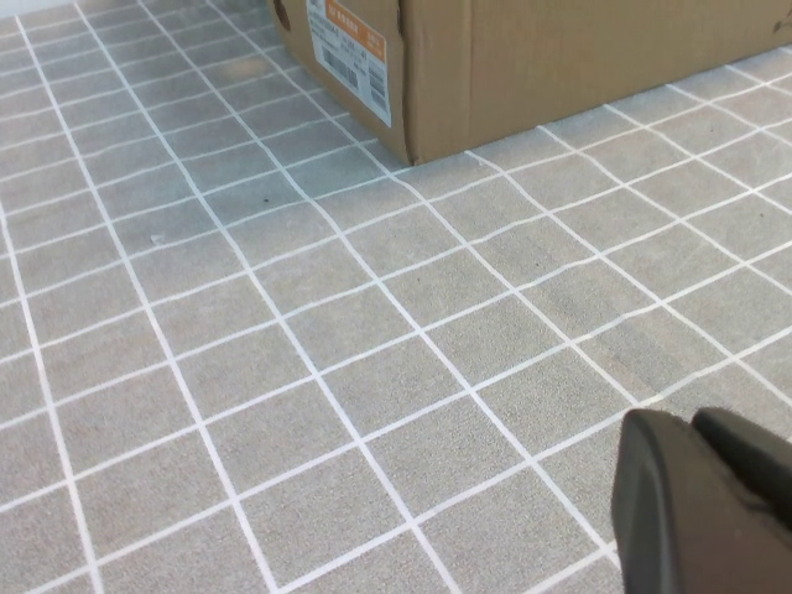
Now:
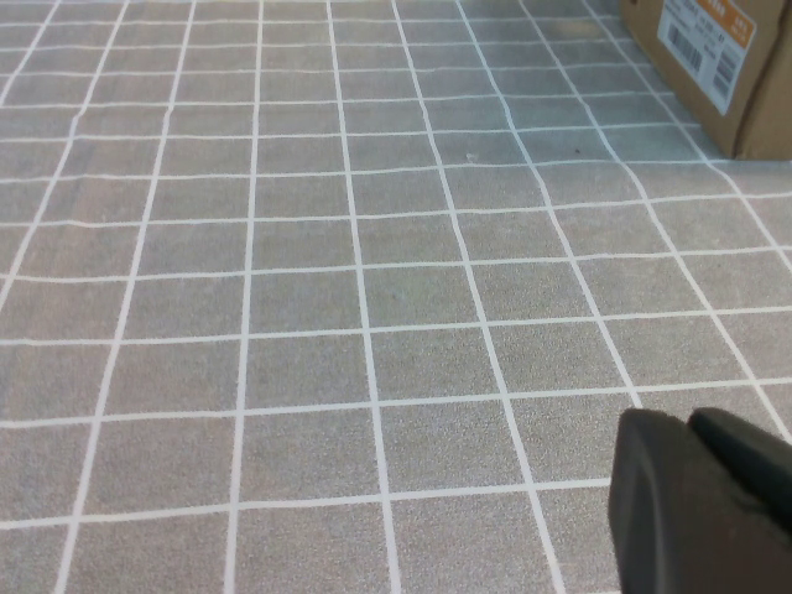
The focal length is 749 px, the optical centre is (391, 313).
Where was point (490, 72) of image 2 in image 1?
[163, 137]
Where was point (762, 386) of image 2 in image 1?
[478, 392]
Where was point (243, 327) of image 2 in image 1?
out of view
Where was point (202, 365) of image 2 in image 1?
out of view
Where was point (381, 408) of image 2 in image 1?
[101, 568]
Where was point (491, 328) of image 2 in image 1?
[209, 426]
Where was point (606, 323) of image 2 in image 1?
[325, 378]
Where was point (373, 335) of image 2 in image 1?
[78, 483]
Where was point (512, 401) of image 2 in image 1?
[243, 502]
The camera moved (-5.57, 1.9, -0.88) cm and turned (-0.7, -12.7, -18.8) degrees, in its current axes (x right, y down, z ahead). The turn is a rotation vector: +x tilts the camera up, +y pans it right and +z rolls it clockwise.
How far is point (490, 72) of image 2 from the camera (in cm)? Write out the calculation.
In image 1: (163, 137)
Lens distortion: small
Without the rotation = (163, 137) rotated by (0.7, 12.7, 18.8) degrees = (400, 98)
Parallax in x = 400 - 490 = -90 px
Pixels from centre = 400 - 391 = 9 px
Depth = (focal length * move right - pixels from centre * move ahead) / parallax = (749 * (-5.57) - 9 * (-0.88)) / (-90) = (-4171.93 - (-7.92)) / (-90) = -4164.01 / (-90) = 46.3 cm
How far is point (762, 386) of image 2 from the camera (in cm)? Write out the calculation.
In image 1: (478, 392)
Lens distortion: small
Without the rotation = (478, 392) rotated by (0.7, 12.7, 18.8) degrees = (619, 439)
Parallax in x = 619 - 762 = -143 px
Pixels from centre = 619 - 391 = 228 px
Depth = (focal length * move right - pixels from centre * move ahead) / parallax = (749 * (-5.57) - 228 * (-0.88)) / (-143) = (-4171.93 - (-200.64)) / (-143) = -3971.29 / (-143) = 27.8 cm
